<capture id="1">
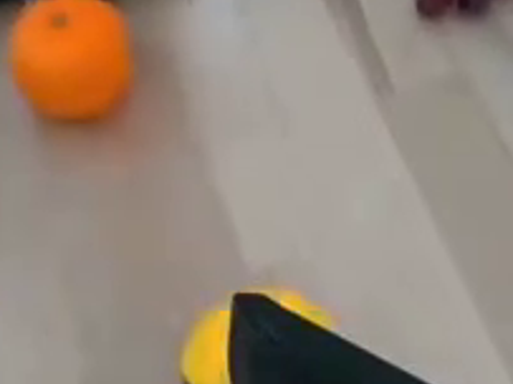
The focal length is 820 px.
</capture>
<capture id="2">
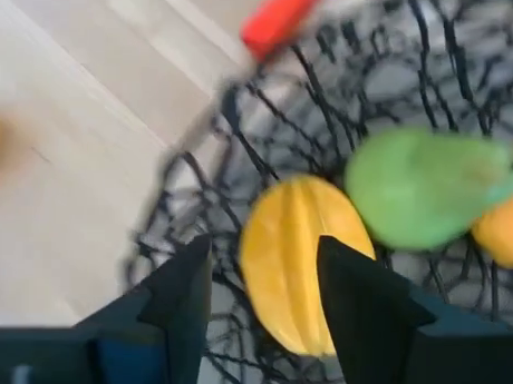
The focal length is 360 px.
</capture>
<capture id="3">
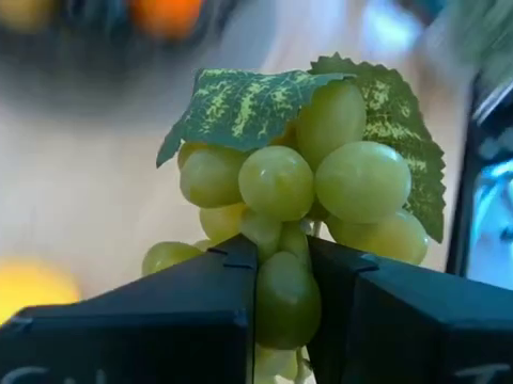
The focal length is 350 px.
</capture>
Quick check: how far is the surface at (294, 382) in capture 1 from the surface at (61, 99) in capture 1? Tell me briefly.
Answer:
I'd say 40.8 cm.
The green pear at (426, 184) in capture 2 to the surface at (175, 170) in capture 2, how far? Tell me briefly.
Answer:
approx 16.6 cm
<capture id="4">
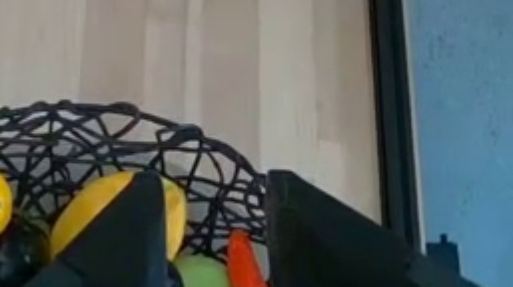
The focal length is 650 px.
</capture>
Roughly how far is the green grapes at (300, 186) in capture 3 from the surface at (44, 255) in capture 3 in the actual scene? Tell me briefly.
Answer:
roughly 23.1 cm
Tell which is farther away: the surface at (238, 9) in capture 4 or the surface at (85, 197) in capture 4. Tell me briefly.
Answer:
The surface at (238, 9) in capture 4 is the farther one.
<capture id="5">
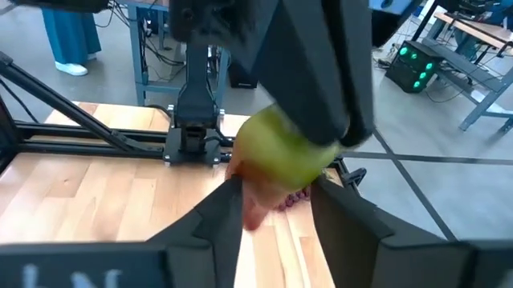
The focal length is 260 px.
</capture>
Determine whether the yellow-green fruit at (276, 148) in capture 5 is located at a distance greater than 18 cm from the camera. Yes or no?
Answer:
No
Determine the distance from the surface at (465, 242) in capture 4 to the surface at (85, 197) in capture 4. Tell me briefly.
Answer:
Close to 125.0 cm.
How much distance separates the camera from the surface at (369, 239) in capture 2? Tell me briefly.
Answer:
Close to 21.3 cm.
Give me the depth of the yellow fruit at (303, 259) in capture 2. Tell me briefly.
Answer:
About 18.3 cm.
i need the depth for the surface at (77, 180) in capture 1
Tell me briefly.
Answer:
47.1 cm from the camera.
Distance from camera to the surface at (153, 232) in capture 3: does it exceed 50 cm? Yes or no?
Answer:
No
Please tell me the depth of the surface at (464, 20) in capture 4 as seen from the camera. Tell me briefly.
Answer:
Estimated at 163.5 cm.
